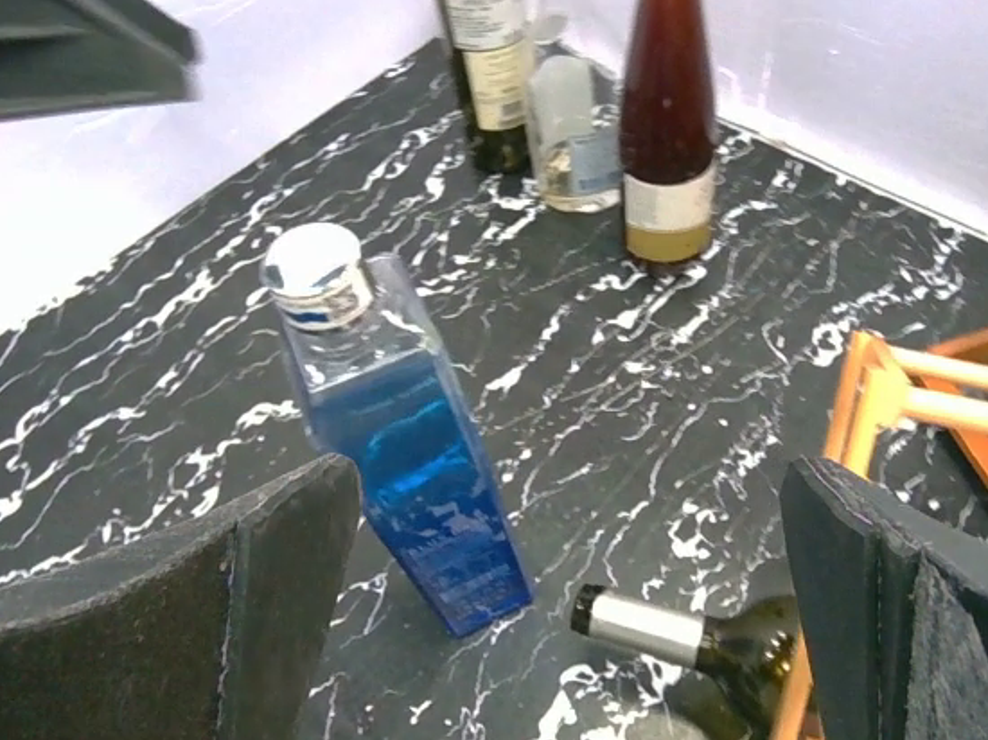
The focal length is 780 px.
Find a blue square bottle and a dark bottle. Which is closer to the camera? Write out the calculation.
Blue square bottle: pixel (370, 365), depth ~ 27.4 cm
Dark bottle: pixel (469, 15), depth ~ 60.7 cm
Depths: 27.4 < 60.7
Closer: blue square bottle
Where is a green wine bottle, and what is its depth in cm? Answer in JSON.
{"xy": [741, 647], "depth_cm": 39.2}
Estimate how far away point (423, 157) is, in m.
0.758
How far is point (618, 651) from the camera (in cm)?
48.7
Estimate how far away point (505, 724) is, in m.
0.465
